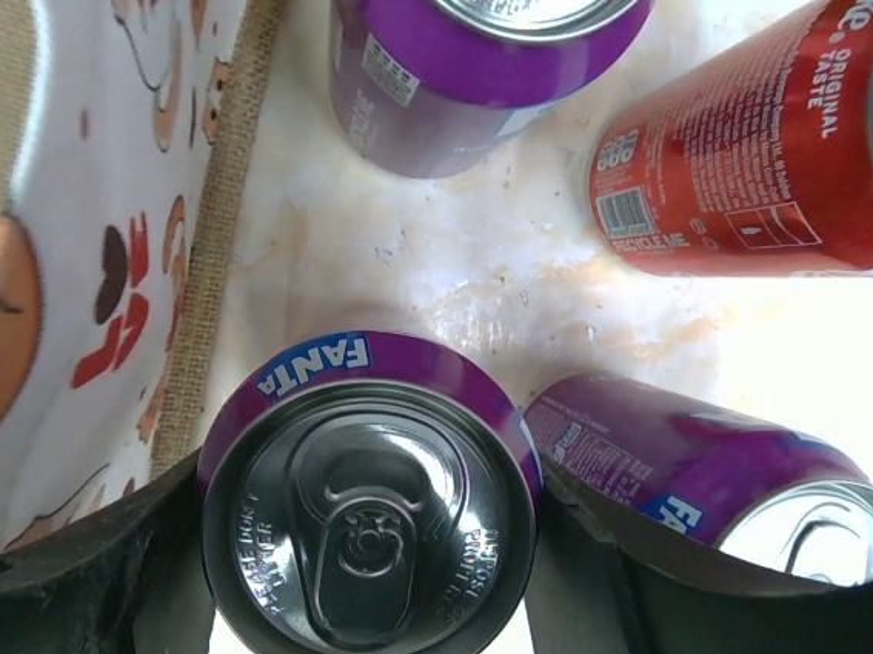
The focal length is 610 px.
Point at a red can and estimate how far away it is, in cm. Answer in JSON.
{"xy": [744, 170], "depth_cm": 13.6}
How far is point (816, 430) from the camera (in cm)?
24.7
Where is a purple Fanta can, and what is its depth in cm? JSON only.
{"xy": [441, 80], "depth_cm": 11.4}
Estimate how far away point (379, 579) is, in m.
0.100
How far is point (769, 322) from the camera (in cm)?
23.8
